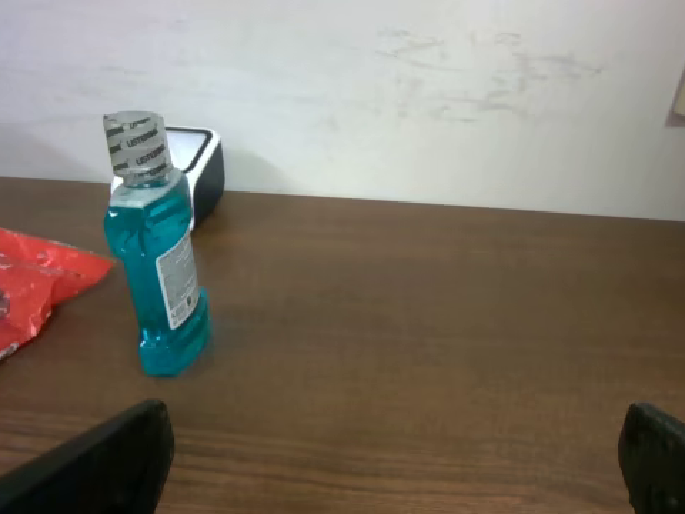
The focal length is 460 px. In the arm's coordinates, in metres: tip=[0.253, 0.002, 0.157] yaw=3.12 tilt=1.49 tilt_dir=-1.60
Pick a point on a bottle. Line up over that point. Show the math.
Bottle: at (149, 213)
Spot straight below the gripper: below the picture
Error right in the picture: about -0.142 m
Error up in the picture: about 0.183 m
Picture right, in the arm's axes = (cos(yaw), sin(yaw)) = (cos(3.12), sin(3.12)) = (-1.000, 0.022)
Picture up, in the arm's axes = (-sin(yaw), cos(yaw)) = (-0.022, -1.000)
Move = error right * picture right + error up * picture up = -0.142 * (-1.000, 0.022) + 0.183 * (-0.022, -1.000) = (0.138, -0.186) m
Goal = tip + move = (0.253, 0.002) + (0.138, -0.186) = (0.391, -0.184) m
Length of the move = sqrt(0.138^2 + (-0.186)^2) = 0.232 m
Lined up to begin with (within 0.02 m)? 0.232 >= 0.02, so no
